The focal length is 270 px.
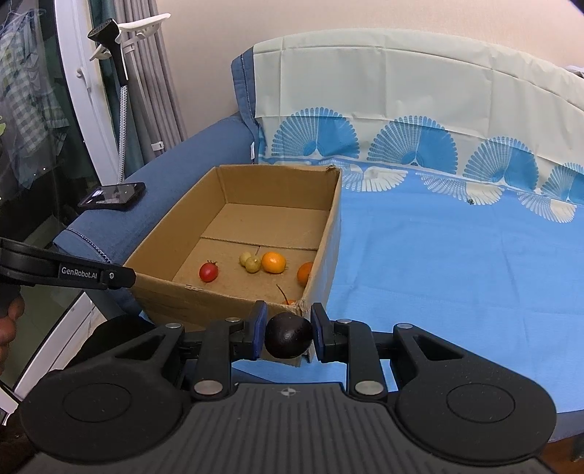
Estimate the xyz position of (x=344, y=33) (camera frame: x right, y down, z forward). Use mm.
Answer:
(157, -609, 602)

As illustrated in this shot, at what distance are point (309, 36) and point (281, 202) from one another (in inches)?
20.84

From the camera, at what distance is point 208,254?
0.521 m

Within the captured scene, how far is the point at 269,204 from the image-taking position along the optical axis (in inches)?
24.49

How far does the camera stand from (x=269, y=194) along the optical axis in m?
0.604

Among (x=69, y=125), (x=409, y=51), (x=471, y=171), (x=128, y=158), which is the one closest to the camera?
(x=409, y=51)

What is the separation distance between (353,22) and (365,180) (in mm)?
558

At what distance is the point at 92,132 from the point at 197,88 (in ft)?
1.716

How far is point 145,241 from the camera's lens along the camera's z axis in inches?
15.90

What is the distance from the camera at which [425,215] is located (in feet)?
1.891

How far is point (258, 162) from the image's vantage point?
86.4 cm

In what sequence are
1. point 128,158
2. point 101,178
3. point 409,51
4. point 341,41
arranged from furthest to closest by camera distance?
point 101,178, point 128,158, point 341,41, point 409,51

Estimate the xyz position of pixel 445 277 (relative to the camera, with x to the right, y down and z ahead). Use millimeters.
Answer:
(283, 60, 438)

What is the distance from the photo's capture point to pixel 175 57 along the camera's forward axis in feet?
3.031

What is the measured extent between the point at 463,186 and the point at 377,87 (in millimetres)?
366

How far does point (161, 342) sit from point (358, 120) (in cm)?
78.1

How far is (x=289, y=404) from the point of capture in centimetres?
5.2

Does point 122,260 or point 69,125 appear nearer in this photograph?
point 122,260

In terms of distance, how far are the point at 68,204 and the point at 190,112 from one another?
4.468ft

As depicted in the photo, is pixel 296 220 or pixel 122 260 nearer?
pixel 122 260

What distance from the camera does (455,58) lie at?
0.520 meters

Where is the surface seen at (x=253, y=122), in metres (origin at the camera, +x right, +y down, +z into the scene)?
(-0.114, -0.390, 0.809)

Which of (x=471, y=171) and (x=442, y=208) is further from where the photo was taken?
(x=471, y=171)
